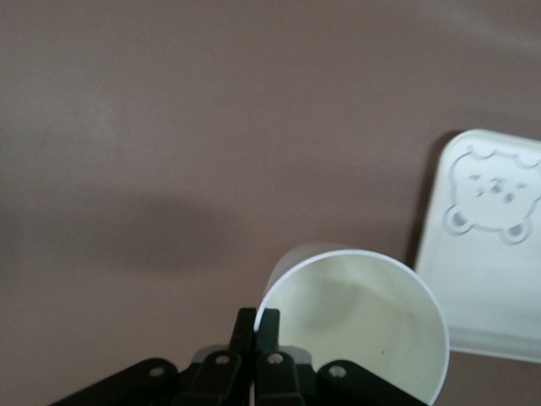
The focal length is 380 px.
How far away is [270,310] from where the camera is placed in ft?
0.522

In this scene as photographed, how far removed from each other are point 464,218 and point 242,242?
0.730ft

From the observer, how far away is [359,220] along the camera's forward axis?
1.214ft

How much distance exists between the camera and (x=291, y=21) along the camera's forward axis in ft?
1.128

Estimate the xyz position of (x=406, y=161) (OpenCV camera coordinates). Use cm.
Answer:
(13.3, -4.1, 36.4)

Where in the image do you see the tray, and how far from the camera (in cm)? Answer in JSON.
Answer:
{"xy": [507, 274], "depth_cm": 38.1}

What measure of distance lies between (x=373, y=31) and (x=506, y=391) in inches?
15.89

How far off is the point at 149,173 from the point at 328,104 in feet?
0.592

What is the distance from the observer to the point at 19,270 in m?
0.363

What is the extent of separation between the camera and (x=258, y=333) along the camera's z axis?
141 mm

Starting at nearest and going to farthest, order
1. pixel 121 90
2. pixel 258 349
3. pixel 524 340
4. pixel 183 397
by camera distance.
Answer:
pixel 183 397 < pixel 258 349 < pixel 121 90 < pixel 524 340

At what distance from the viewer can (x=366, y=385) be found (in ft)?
0.345

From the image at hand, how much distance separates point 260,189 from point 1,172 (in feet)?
0.782

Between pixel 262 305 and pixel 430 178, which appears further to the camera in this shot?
pixel 430 178

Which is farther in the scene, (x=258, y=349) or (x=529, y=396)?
(x=529, y=396)

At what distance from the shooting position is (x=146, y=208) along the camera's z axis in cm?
36.0

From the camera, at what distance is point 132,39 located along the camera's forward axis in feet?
1.117

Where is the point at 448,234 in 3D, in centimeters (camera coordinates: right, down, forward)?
(17.8, 3.1, 37.2)
